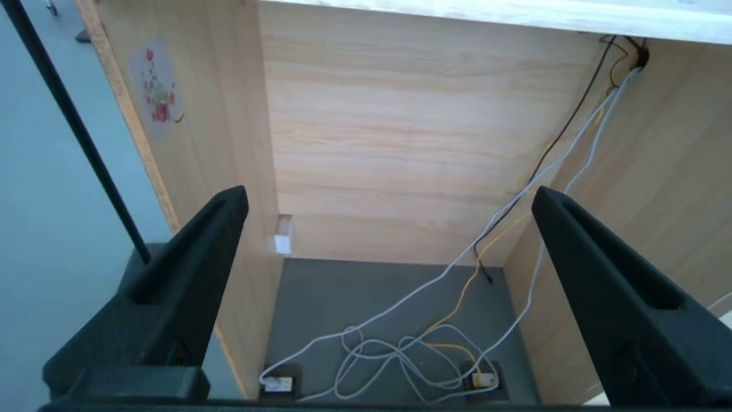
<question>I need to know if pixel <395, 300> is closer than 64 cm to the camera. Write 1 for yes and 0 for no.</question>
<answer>0</answer>
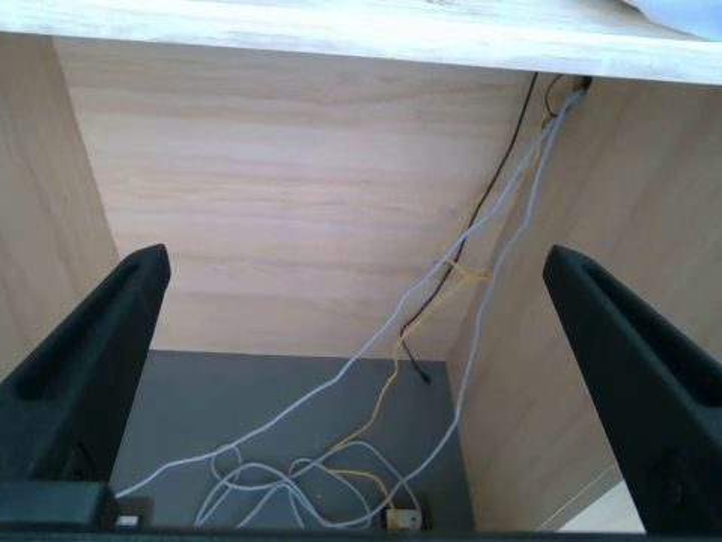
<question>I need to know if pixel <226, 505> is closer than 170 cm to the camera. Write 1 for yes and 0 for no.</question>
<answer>1</answer>
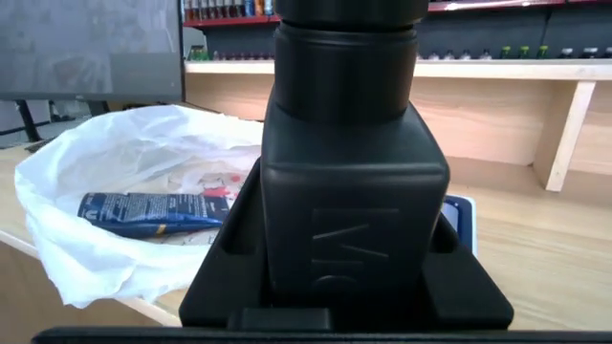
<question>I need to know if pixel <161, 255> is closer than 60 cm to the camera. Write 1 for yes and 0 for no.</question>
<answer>1</answer>
